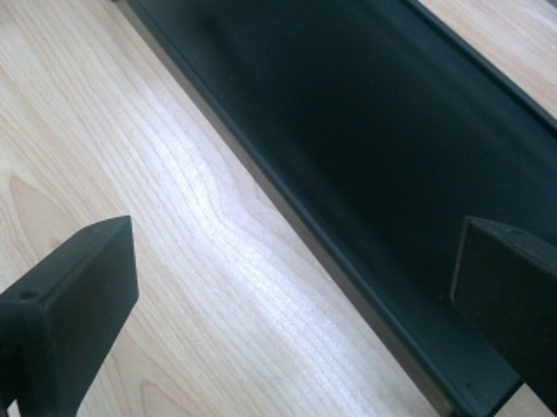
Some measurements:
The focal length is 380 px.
Find the distance between the surface at [486, 357] and the camera. Report lengths in centimeters. Don't use digits. -> twenty-one centimetres
Along the viewing direction, how far away is the surface at [521, 324], in centimeters? Don't use digits. -> eight centimetres
How far off is the surface at [164, 19] from whoever took this picture, in centimeters? Don't use digits. -> twenty-eight centimetres
How far do you reckon the surface at [486, 357] is from the surface at [416, 263], in centimeters? Don't use digits. -> six centimetres
The surface at [354, 59] — depth, in centimeters? Don't use digits. -> twenty-nine centimetres
Kindly provide the distance between the surface at [354, 59] and the surface at [164, 19]. Report lengths in centimeters. Don't use digits. -> fifteen centimetres
From this vantage point, how far off is the surface at [342, 145], in centimeters? Don't use digits. -> twenty-six centimetres
